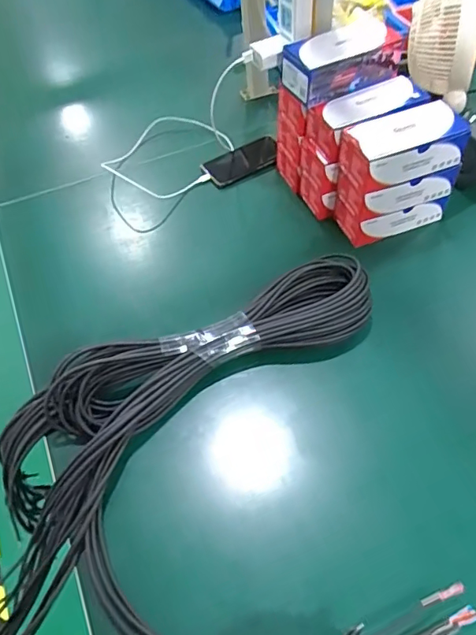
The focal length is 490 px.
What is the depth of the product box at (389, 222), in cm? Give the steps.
Edges: (333, 217), (439, 220)
Actual span ≈ 17.9 cm
Apparent span = √((439 − 333)² + (220 − 217)²) = 106 px
Depth = focal length × actual span / apparent span = 490 × 17.9 / 106 = 82.7 cm
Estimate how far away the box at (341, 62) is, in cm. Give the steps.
Edges: (280, 83), (401, 39)
Actual span ≈ 19.7 cm
Apparent span = √((401 − 280)² + (83 − 39)²) = 129 px
Depth = focal length × actual span / apparent span = 490 × 19.7 / 129 = 74.8 cm
